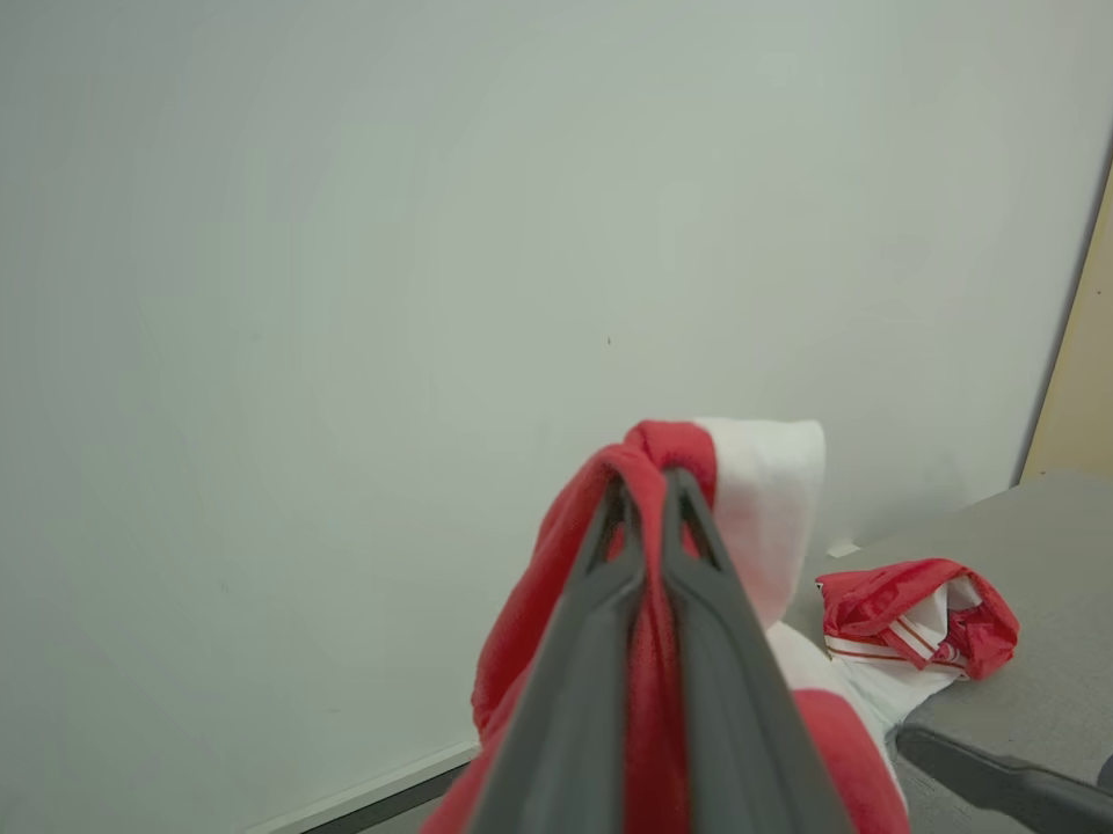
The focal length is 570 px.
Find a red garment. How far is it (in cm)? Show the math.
Location: (872, 598)
Opposite edges: (908, 660), (925, 559)
Apparent size = √((925 − 908)² + (660 − 559)²) = 102 px
Real size ≈ 9.0 cm
Distance = focal length × real size ÷ apparent size = 570 × 9.0 ÷ 102 = 50.3 cm
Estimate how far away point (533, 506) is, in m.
0.690
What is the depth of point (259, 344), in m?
0.480
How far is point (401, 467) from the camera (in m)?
0.583
